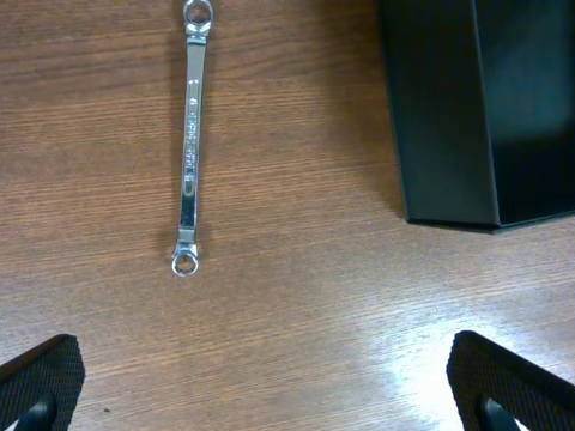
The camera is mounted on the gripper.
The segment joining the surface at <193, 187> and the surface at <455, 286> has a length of 19.7 cm.
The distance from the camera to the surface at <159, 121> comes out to 23.3 cm.
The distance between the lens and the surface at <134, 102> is 22.9 cm.
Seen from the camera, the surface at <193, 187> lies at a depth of 23.3 cm.
